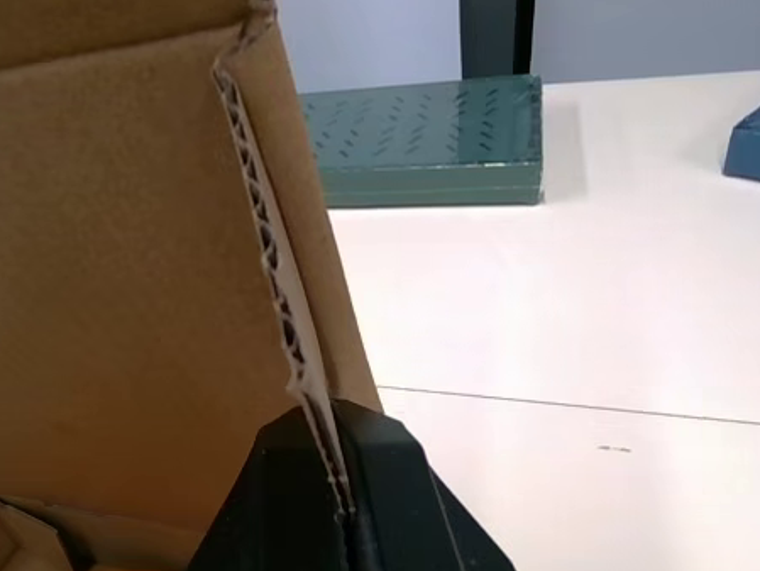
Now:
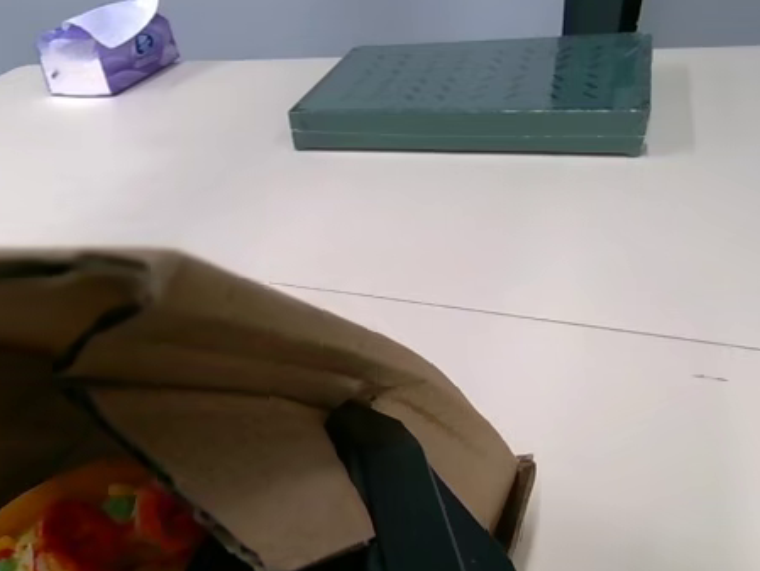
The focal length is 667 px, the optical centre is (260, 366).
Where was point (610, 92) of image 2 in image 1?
[504, 142]
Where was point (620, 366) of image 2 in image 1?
[533, 438]
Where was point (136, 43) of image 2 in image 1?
hidden
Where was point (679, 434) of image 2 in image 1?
[591, 509]
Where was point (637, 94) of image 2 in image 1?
[529, 144]
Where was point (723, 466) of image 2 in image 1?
[633, 541]
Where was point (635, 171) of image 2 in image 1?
[537, 223]
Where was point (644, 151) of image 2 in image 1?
[541, 200]
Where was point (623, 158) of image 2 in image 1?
[523, 207]
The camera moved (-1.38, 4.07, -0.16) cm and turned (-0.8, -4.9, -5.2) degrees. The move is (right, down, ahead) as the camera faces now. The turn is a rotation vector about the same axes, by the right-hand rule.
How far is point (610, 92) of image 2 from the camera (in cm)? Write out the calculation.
Same point in image 1: (504, 142)
Lens distortion: too large to triangulate
Estimated depth ≈ 43.3 cm
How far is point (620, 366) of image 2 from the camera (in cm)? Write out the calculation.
Same point in image 1: (533, 438)
Lens distortion: small
With the camera's turn undone = (533, 438) rotated by (0.8, 4.9, 5.2) degrees = (594, 459)
Parallax in y = 459 - 366 = 93 px
Pixels from centre = 459 - 366 = 93 px
Depth = (focal length * move down - pixels from centre * move ahead) / parallax = (667 * 4.07 - 93 * (-0.16)) / 93 = (2714.69 - (-14.88)) / 93 = 2729.57 / 93 = 29.4 cm
